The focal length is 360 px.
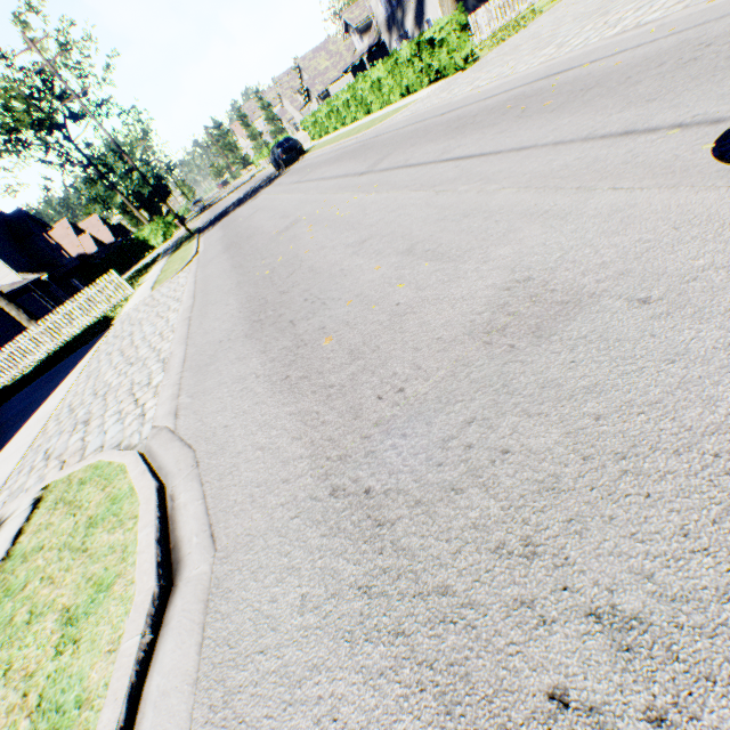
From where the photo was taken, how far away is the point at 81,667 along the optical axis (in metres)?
2.07

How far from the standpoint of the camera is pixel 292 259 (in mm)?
6629

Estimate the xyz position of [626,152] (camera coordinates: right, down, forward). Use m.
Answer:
(2.38, -1.93, 3.31)

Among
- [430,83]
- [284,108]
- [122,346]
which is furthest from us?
[284,108]

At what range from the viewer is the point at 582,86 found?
5312mm

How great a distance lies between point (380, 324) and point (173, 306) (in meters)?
7.73

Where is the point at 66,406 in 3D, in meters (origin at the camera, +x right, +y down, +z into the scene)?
(-6.02, 0.84, 7.37)

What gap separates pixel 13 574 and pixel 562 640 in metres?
4.45

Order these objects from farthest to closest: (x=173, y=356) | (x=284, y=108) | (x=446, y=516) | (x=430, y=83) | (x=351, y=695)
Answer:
(x=284, y=108), (x=430, y=83), (x=173, y=356), (x=446, y=516), (x=351, y=695)

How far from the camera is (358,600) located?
1639 millimetres

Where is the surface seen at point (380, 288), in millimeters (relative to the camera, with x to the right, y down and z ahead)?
(164, -819, 3885)

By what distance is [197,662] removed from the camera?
5.98 ft

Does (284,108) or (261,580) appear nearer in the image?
(261,580)

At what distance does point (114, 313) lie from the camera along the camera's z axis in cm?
1527

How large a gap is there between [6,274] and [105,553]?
37.1 metres

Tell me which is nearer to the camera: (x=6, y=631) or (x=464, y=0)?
(x=6, y=631)

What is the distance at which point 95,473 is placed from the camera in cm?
396

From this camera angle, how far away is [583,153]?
3738mm

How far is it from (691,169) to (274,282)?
524 cm

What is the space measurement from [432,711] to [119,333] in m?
12.1

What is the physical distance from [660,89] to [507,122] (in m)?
2.45

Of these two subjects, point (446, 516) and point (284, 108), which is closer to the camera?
point (446, 516)

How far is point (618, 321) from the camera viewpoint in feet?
6.66
